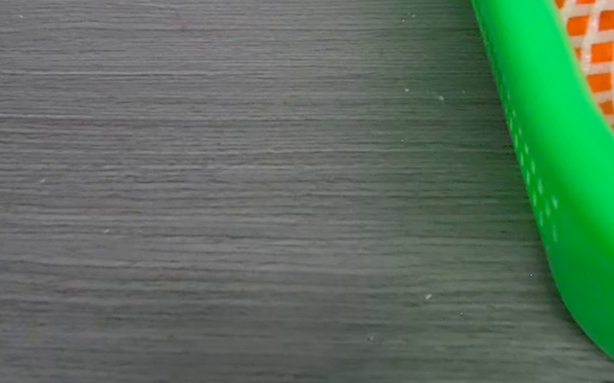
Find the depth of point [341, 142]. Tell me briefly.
It's about 8 inches away.
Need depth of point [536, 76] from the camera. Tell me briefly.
Estimated at 4 inches.
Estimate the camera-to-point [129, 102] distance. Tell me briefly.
I'd estimate 9 inches.
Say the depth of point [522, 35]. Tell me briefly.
About 4 inches from the camera.
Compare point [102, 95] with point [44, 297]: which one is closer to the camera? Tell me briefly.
Point [44, 297], by the look of it.
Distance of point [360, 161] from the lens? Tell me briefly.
I'd say 8 inches.
